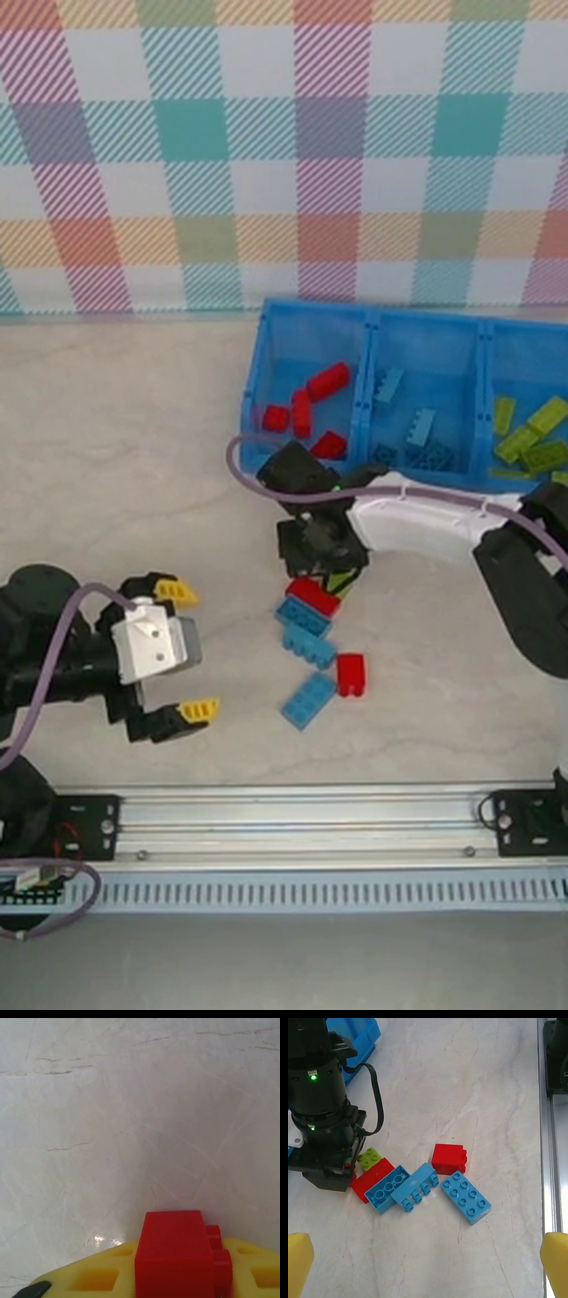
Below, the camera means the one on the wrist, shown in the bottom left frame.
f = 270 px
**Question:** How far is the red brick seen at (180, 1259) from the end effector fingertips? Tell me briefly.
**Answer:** 2.8 cm away.

